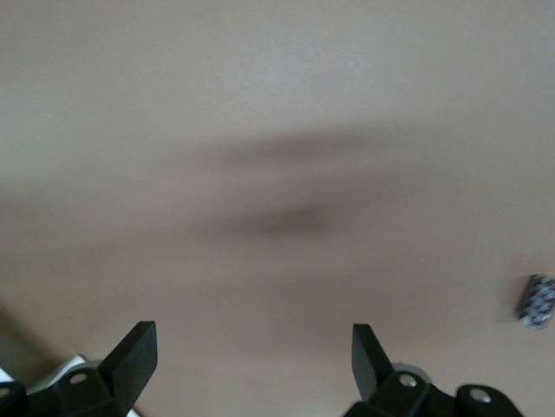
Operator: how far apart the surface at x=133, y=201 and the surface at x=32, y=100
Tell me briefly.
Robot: 16.1 cm
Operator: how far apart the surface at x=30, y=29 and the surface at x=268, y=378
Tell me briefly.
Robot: 52.5 cm
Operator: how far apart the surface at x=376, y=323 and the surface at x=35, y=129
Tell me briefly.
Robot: 49.2 cm
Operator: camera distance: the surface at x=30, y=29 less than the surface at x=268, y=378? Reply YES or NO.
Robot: YES
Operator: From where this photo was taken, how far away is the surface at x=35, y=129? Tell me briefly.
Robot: The surface at x=35, y=129 sits about 39.7 cm away.
